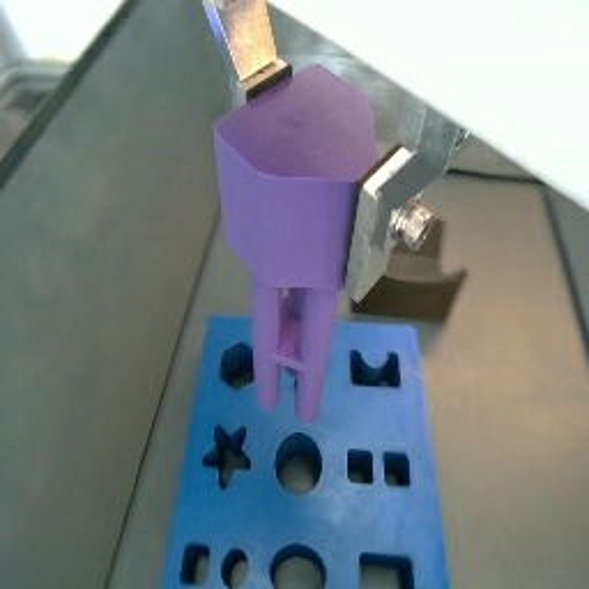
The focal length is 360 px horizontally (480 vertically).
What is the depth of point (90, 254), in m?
0.384
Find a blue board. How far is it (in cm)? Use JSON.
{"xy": [369, 498], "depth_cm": 31.1}
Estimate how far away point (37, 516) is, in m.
0.298
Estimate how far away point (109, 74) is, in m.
0.452
